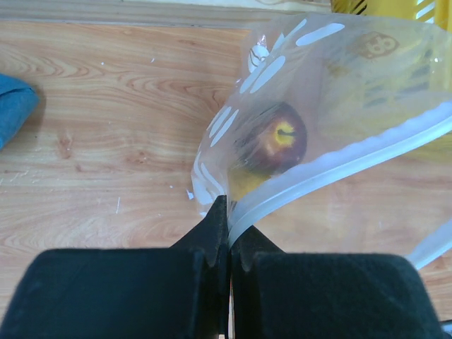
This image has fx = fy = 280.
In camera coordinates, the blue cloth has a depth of 11.7 inches.
